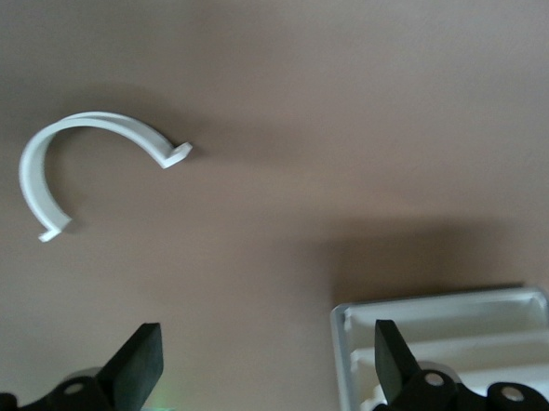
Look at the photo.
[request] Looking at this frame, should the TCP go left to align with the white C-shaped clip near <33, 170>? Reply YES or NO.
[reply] YES
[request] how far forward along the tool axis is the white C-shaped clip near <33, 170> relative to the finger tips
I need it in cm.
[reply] approx. 20.7 centimeters
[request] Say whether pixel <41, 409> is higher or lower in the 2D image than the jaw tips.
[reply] lower
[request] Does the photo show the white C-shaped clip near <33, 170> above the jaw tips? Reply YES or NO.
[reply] YES
